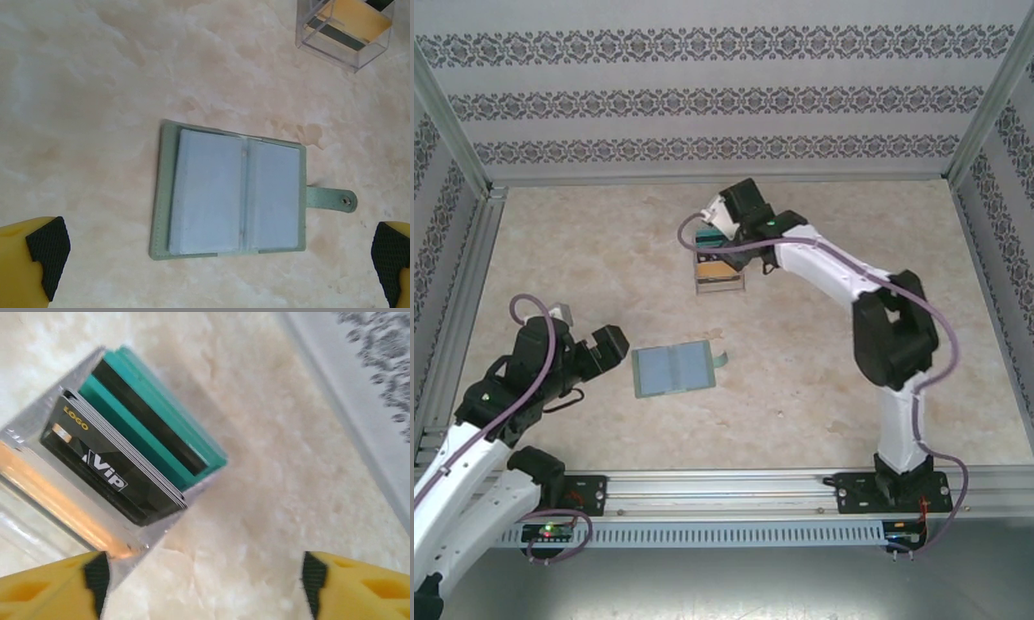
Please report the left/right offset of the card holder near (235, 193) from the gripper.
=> right 13 mm
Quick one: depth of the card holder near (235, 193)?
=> approximately 272 mm
